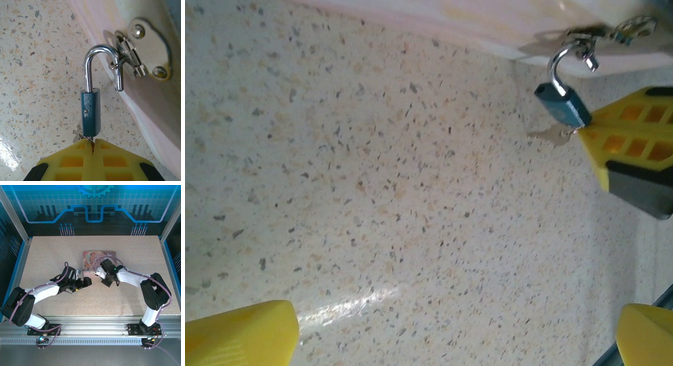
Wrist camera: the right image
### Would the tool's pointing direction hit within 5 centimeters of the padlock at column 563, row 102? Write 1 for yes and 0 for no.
0

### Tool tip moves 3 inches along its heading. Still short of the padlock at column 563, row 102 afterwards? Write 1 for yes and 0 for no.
1

